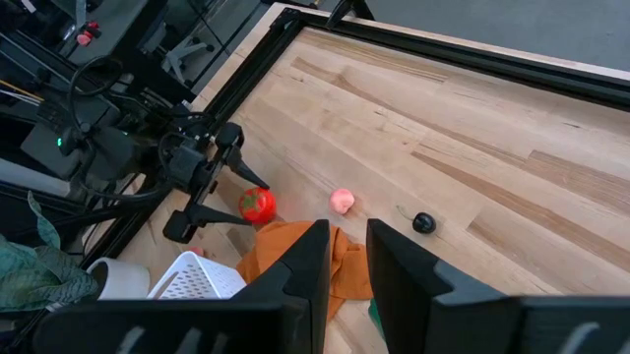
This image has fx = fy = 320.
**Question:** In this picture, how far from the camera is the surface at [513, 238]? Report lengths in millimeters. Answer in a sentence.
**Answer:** The camera sees the surface at [513, 238] at a depth of 315 mm.

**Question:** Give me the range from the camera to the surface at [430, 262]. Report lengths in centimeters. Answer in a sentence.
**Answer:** From where the picture was taken, the surface at [430, 262] is about 7.2 cm away.

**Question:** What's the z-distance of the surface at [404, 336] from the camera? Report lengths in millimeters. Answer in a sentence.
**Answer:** The surface at [404, 336] is at a depth of 72 mm.

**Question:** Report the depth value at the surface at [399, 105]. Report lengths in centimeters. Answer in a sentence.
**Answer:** The range from the camera to the surface at [399, 105] is 46.1 cm.

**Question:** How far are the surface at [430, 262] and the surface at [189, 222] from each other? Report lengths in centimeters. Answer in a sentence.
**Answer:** The surface at [189, 222] lies at a distance from the surface at [430, 262] of about 40.6 cm.

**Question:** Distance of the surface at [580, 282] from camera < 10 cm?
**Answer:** No

